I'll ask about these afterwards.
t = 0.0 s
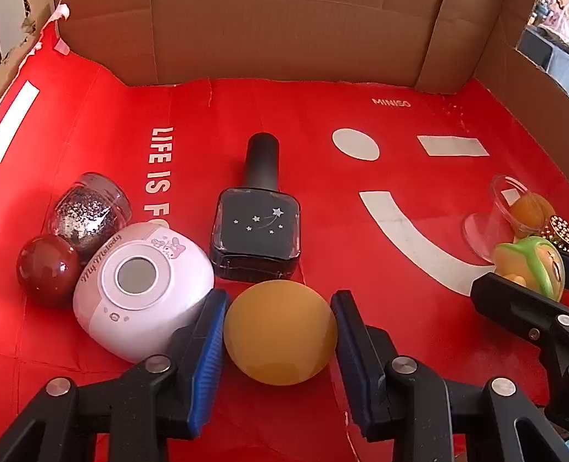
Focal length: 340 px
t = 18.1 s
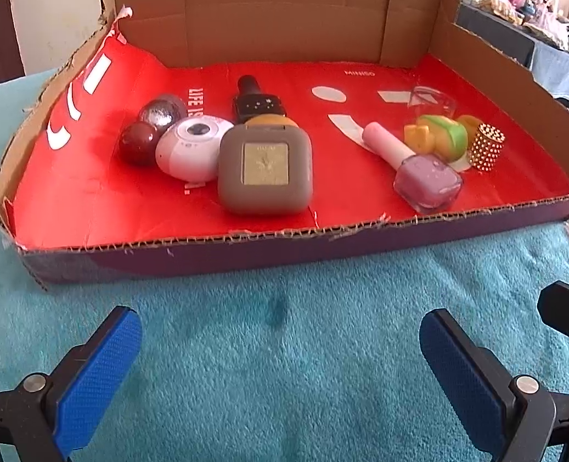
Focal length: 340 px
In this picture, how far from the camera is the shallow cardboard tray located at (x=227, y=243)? about 12.2 cm
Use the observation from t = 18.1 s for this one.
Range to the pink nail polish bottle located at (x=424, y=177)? about 18.6 cm
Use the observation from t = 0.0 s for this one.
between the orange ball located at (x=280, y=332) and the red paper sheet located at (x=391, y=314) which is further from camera the red paper sheet
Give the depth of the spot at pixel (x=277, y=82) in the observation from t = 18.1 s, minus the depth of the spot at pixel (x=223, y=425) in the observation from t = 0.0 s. 19.2 cm
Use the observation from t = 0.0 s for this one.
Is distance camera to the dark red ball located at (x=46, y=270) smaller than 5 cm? nope
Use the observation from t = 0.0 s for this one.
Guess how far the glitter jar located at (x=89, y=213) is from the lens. about 11.5 cm
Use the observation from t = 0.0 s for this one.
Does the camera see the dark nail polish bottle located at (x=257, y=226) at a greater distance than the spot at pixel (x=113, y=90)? nope
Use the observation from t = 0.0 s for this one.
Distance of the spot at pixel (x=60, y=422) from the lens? about 5.3 cm
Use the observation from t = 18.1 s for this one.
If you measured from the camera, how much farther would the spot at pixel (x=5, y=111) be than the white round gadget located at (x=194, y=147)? about 8.1 cm
